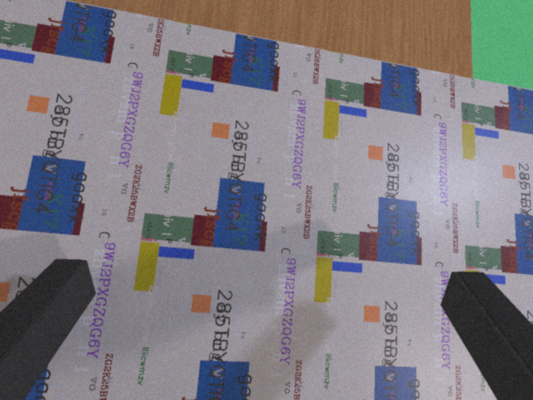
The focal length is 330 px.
**Question:** How far forward along the gripper's axis does the surface at (169,252) sit relative to the gripper's fingertips?
**Answer:** 0.7 inches

**Question:** Is the target, the surface at (394,374), left or right of where the fingers are?
(A) left
(B) right
**Answer:** (B)

**Question:** How far is the surface at (169,252) displaced sideways from the gripper fingers?
(A) right: 1.2 inches
(B) left: 1.2 inches
**Answer:** (B)

**Question:** Teleop check — nudging the hand 0.48 inches forward, would it still be short of the book seen at (253,208)?
(A) No
(B) Yes
**Answer:** (B)

